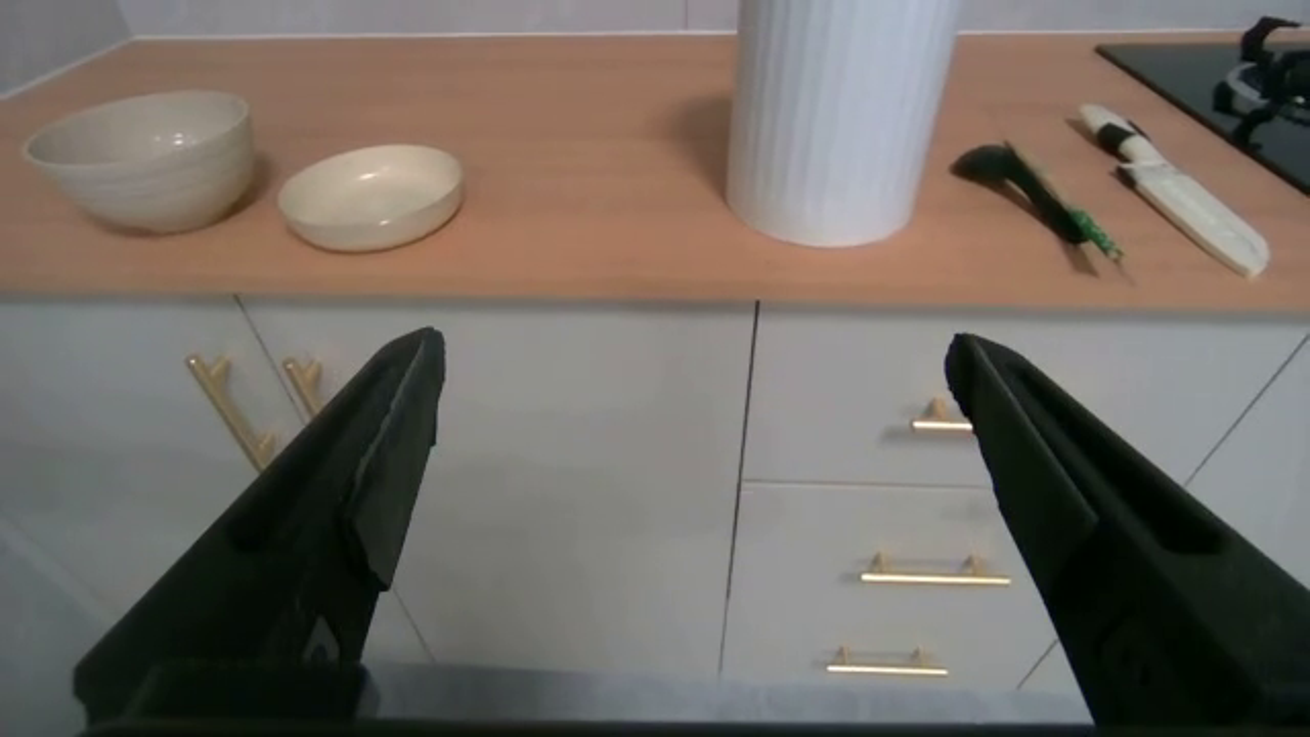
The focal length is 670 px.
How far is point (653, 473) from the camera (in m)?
0.59
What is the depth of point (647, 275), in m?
0.42
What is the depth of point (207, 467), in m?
0.62
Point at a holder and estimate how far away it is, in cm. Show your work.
Position in the image: (840, 113)
Edges: (731, 111), (933, 127)
Size in the image = sqrt((933 - 731)^2 + (127 - 111)^2) = 203 px
True size ≈ 12.7 cm
Depth = focal length * true size / size in the image = 670 * 12.7 / 203 = 41.9 cm
